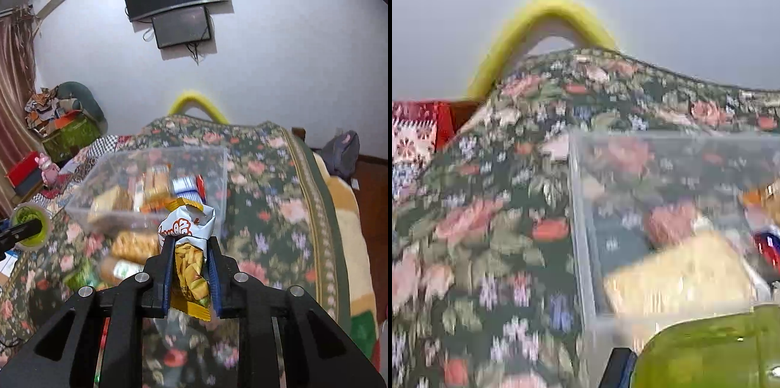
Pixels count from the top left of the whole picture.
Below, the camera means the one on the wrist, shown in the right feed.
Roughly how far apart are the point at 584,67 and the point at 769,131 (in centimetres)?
27.5

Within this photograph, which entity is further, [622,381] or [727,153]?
[727,153]

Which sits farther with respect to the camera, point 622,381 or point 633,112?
point 633,112

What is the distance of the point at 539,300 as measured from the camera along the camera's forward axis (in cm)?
28.9

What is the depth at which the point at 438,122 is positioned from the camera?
0.86 meters

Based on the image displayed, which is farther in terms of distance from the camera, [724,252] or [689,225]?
[689,225]

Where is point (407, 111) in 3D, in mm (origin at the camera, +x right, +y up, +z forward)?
(-370, 170, 855)

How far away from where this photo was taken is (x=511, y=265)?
315 millimetres

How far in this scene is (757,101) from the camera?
644mm

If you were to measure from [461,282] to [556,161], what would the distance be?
0.16 m

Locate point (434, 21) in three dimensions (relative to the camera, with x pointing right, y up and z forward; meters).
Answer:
(-0.523, 0.558, 1.350)

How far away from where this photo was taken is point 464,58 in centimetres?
142.9

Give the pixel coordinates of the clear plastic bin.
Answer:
(598, 243)

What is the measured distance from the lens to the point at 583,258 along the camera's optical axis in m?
0.22

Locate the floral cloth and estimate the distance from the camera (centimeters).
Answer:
(436, 287), 30.7 centimeters

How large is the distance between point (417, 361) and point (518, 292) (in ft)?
0.27

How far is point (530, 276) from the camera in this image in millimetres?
305

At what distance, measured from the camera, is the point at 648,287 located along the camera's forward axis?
0.24 meters

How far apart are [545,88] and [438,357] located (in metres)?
0.39
